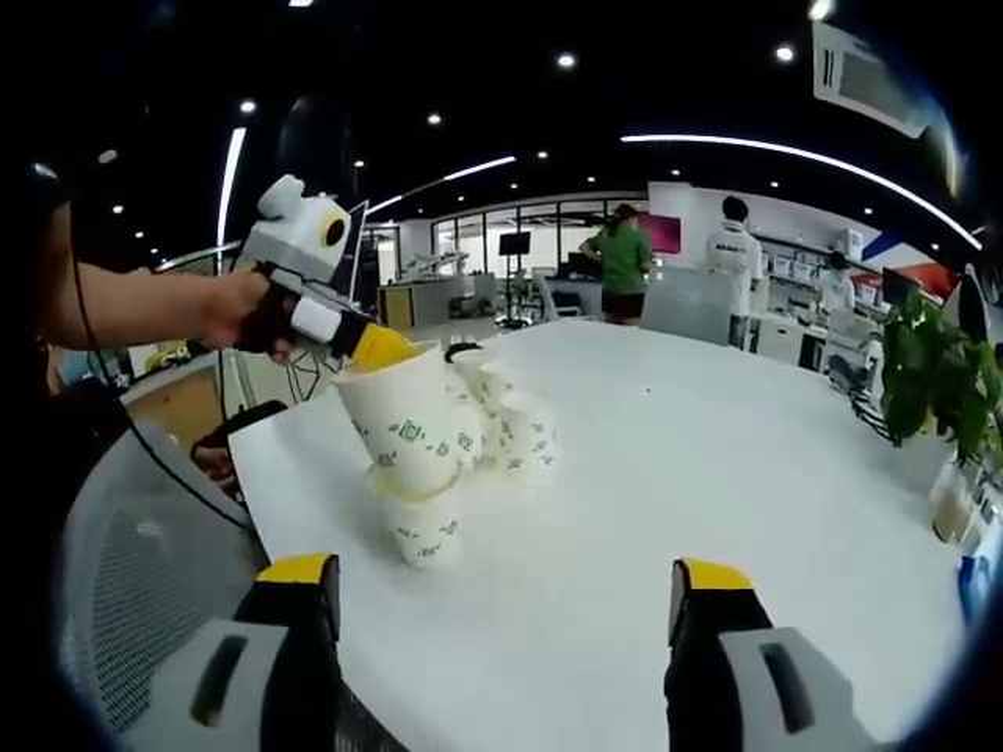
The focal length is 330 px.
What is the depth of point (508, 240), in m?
3.92
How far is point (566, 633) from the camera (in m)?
0.18
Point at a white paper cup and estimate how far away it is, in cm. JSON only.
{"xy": [527, 430], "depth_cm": 32.2}
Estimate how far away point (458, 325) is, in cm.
479.2
